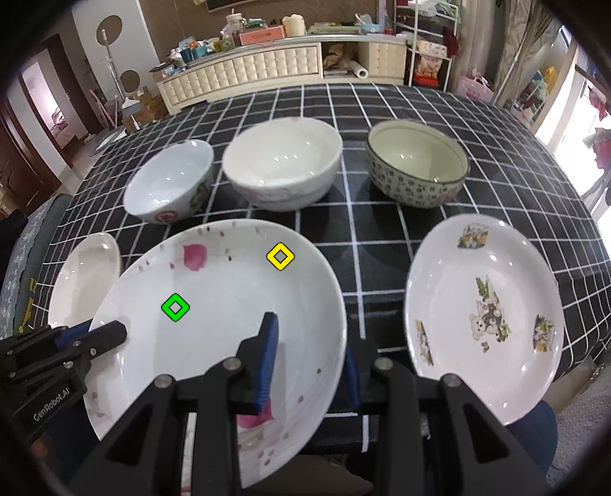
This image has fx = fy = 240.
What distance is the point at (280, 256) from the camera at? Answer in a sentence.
The depth is 14.7 centimetres.
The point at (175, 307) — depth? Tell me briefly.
Looks like 15.5 centimetres.
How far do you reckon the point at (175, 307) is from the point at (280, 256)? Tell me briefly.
9.2 centimetres
